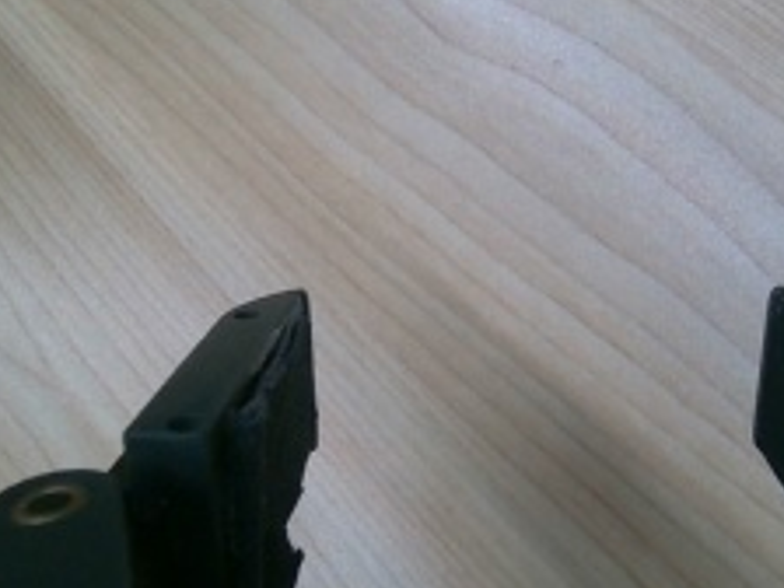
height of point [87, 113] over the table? 0 mm
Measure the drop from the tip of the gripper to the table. 34 mm
